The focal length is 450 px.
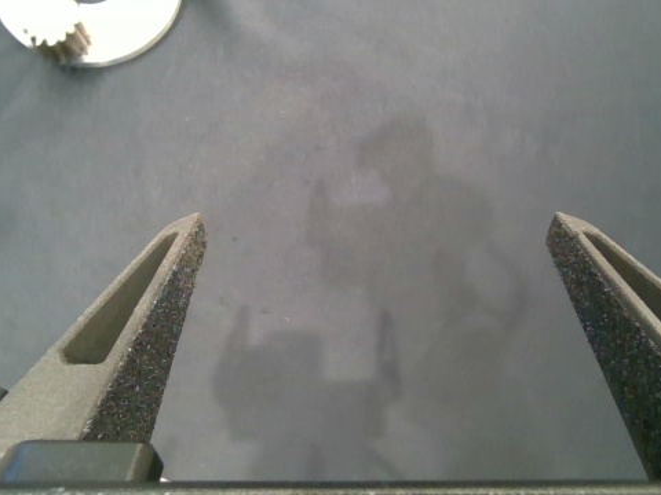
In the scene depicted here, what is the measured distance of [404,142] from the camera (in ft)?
1.171

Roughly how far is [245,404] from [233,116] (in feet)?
0.712

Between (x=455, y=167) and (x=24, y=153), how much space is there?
32.7cm

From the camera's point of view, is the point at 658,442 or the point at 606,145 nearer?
the point at 658,442

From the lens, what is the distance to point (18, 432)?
66 mm

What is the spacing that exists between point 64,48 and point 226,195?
0.159 metres

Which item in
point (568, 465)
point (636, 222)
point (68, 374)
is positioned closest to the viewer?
point (68, 374)

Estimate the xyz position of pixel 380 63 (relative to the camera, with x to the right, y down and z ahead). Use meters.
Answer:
(0.041, -0.151, 0.366)

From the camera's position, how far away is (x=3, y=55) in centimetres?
34.0

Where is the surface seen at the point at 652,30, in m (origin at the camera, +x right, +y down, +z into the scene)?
(0.288, -0.194, 0.394)

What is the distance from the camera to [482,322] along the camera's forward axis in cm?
34.0

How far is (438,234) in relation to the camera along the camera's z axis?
13.69 inches

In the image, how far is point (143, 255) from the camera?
10.3 cm

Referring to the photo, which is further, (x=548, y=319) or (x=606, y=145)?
(x=606, y=145)

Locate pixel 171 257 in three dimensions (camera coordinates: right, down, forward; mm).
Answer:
(-38, 2, 106)

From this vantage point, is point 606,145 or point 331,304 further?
point 606,145

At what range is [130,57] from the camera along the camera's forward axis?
34.7cm

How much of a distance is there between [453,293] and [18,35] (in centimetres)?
37.7

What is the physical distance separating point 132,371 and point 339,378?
257mm

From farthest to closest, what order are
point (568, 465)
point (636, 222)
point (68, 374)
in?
point (636, 222)
point (568, 465)
point (68, 374)

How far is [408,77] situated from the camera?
366 millimetres

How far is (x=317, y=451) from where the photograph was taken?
0.316 metres

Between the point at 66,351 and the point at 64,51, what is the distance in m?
0.335
